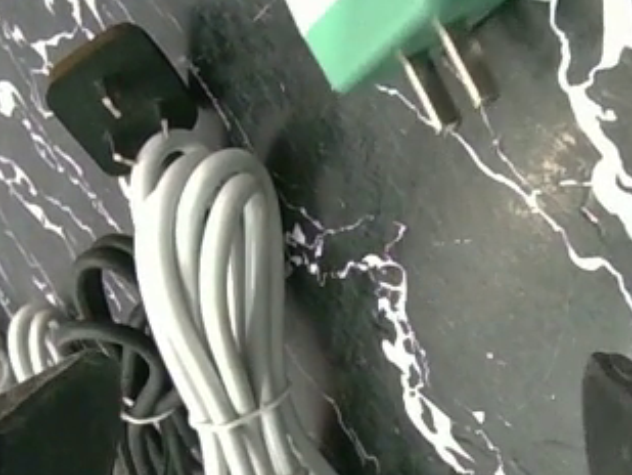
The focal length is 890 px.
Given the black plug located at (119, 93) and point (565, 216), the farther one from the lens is the black plug located at (119, 93).
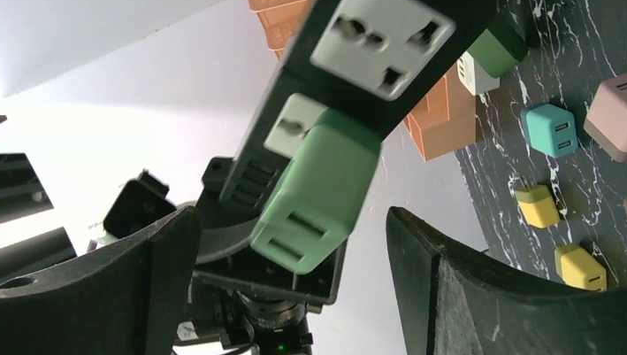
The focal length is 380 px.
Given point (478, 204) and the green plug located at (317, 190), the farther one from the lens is point (478, 204).
